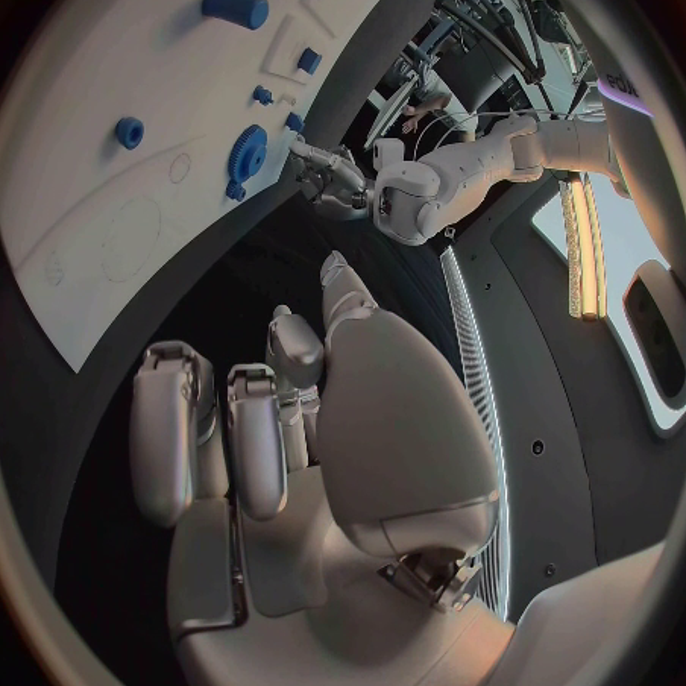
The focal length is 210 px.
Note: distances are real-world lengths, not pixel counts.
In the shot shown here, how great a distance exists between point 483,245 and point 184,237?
264.4 cm

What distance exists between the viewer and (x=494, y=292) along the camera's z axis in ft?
5.272

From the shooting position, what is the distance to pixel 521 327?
1.266 meters

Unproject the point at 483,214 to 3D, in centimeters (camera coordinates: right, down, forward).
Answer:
(182.9, -133.6, 210.3)

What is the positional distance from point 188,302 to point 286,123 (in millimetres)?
277

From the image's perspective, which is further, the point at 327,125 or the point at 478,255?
the point at 478,255

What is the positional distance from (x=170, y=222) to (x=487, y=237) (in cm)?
271.2

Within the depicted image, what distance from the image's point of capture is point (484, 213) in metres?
2.094

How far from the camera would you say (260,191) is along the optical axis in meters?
0.337

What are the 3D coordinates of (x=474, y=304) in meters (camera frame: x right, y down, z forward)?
(1.294, -0.306, 1.767)

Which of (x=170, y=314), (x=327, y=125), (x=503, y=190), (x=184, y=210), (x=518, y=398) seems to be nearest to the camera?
(x=184, y=210)

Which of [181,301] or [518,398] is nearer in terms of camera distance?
[181,301]

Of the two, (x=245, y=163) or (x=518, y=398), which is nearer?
(x=245, y=163)

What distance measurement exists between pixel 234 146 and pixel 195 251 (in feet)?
0.456

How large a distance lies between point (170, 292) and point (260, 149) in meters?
0.197

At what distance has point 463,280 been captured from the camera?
201.3cm

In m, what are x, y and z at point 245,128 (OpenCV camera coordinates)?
(-0.107, -0.190, 0.162)

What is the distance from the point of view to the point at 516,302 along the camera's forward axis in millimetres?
1368

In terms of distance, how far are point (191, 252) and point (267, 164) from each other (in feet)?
0.536

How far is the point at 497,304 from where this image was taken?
153.6cm

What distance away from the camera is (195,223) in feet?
0.617

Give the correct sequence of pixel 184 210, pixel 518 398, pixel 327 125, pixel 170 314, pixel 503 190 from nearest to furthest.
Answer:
1. pixel 184 210
2. pixel 170 314
3. pixel 327 125
4. pixel 518 398
5. pixel 503 190

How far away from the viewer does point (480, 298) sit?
1727 millimetres
